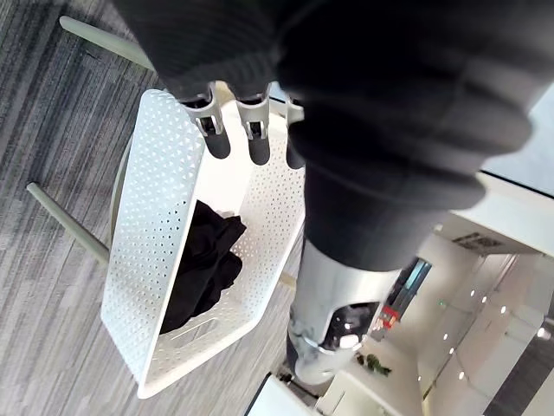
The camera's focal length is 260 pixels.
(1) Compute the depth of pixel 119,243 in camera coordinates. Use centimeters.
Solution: 34.1 centimeters.
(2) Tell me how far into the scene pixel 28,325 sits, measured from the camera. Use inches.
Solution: Depth: 26.7 inches.
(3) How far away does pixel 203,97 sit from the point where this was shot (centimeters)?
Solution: Pixel 203,97 sits about 9.7 centimeters away.
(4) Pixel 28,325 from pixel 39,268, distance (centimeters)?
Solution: 17.9 centimeters
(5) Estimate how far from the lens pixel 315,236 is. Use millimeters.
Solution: The depth is 75 millimeters.
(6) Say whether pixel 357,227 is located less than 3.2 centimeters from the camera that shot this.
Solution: No.
